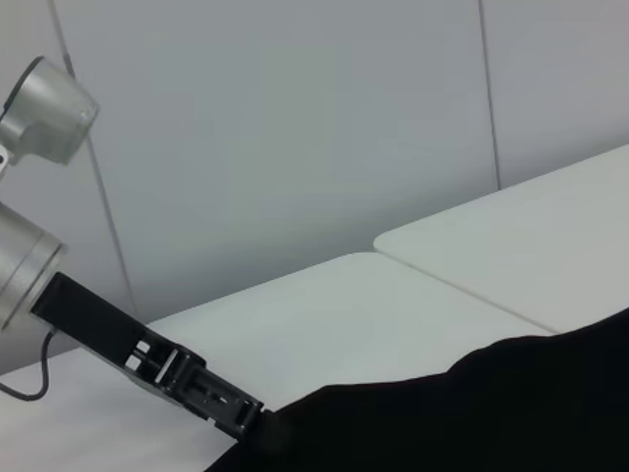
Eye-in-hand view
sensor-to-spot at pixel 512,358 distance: 22 inches
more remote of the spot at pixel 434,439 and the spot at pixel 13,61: the spot at pixel 13,61
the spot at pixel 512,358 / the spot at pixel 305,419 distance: 5 inches
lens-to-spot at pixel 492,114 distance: 35 inches
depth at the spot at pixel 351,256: 31 inches
